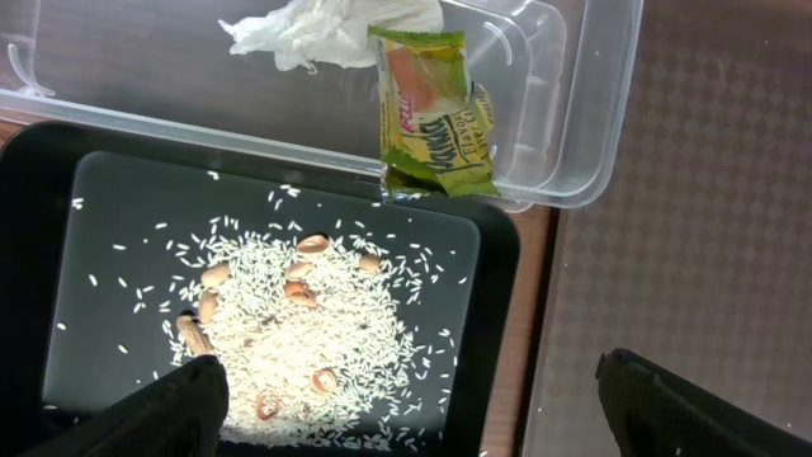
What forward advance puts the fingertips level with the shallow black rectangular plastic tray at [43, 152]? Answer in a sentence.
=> Along the tool axis, the shallow black rectangular plastic tray at [43, 152] sits beyond the tool tip by 133 millimeters.
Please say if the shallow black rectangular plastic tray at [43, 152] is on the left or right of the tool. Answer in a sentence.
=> Relative to my fingers, the shallow black rectangular plastic tray at [43, 152] is on my left.
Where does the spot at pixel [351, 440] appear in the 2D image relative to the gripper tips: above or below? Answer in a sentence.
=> The spot at pixel [351, 440] appears below the gripper tips in the 2D image.
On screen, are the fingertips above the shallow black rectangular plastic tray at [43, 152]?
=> No.
